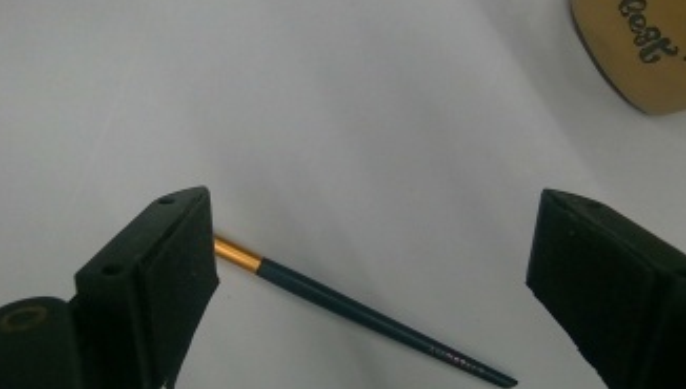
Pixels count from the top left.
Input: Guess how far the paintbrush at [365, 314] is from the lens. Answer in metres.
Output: about 0.174 metres
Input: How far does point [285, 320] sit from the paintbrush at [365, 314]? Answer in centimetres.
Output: about 3.1 centimetres
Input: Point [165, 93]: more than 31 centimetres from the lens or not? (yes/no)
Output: no
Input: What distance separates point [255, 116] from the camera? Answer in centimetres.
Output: about 18.8 centimetres
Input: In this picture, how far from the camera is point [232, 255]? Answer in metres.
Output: about 0.170 metres
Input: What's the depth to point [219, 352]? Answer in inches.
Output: about 6.7 inches
